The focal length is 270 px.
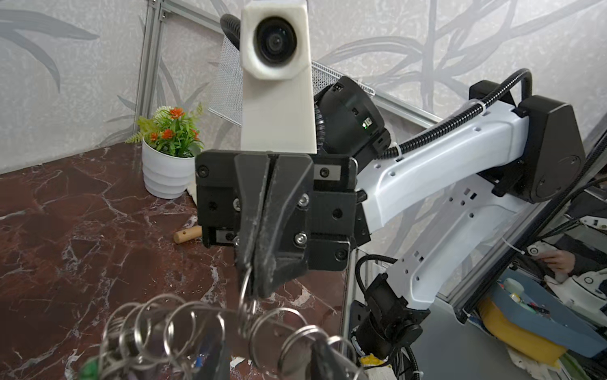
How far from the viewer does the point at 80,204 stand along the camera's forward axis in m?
0.49

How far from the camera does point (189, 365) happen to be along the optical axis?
3.27 inches

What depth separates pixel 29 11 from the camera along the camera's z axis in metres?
0.45

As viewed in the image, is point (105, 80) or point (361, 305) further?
point (105, 80)

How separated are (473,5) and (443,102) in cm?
17.1

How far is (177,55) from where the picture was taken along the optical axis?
740mm

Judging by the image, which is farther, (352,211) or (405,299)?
(405,299)

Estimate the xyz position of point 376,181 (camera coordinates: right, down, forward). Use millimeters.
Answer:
(72, -8, 292)

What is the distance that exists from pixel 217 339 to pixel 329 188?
0.402ft

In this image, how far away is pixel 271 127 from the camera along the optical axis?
16.9 cm

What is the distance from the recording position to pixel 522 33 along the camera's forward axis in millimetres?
598

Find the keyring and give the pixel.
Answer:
(178,328)

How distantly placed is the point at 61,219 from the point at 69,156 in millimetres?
222

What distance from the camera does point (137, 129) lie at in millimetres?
811

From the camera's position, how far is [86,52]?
0.58m

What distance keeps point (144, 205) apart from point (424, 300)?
0.56 m

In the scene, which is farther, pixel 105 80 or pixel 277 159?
pixel 105 80

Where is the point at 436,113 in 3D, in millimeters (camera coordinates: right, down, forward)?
(295, -161, 666)
